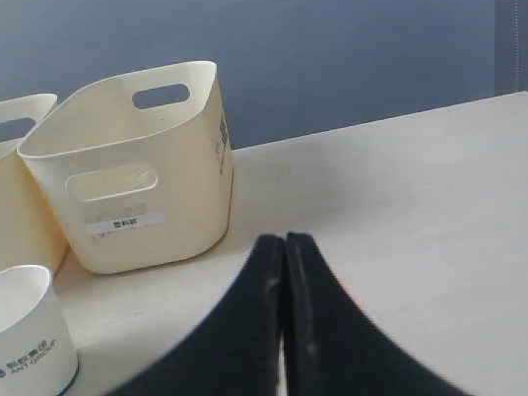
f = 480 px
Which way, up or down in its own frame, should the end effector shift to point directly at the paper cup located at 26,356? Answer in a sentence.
In gripper coordinates, the vertical direction toward the paper cup located at 26,356 is down.

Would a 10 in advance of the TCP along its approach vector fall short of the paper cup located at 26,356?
no

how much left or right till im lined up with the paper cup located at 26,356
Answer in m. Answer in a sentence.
To be in line with the paper cup located at 26,356, the fingertips should slide 0.172 m to the left.

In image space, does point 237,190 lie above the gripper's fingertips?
Yes.

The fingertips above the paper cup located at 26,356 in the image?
Yes.

